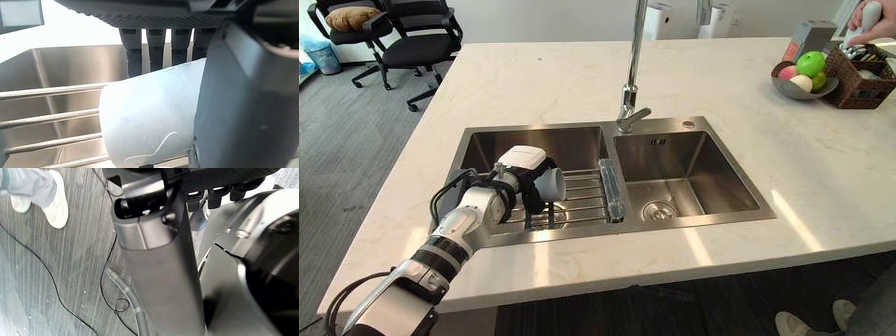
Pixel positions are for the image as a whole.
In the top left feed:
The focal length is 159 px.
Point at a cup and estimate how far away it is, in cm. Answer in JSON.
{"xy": [148, 123], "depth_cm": 8.8}
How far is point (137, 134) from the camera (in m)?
0.088
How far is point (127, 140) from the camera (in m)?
0.087
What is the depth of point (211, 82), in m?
0.063
